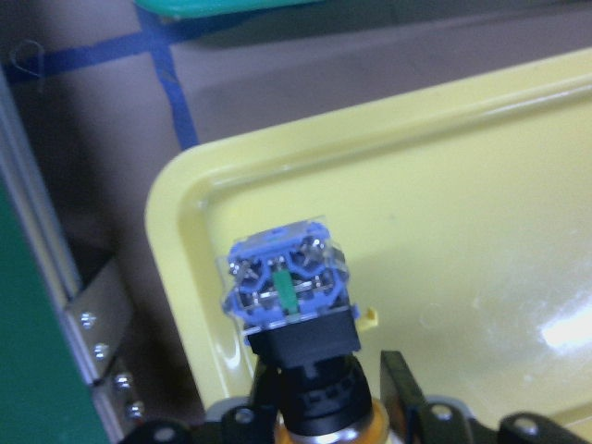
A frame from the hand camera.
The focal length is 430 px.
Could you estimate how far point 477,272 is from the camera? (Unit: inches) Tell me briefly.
Roughly 10.1 inches from the viewpoint.
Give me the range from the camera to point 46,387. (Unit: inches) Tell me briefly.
Roughly 6.5 inches.
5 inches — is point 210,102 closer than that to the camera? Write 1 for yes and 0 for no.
0
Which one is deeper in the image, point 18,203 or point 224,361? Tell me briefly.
Point 224,361.
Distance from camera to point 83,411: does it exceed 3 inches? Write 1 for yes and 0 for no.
1
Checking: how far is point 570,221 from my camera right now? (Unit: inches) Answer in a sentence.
I'd say 10.1 inches.
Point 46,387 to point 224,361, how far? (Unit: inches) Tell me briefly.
3.3 inches or so.
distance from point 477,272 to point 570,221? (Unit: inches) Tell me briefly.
Best guess: 2.5 inches.
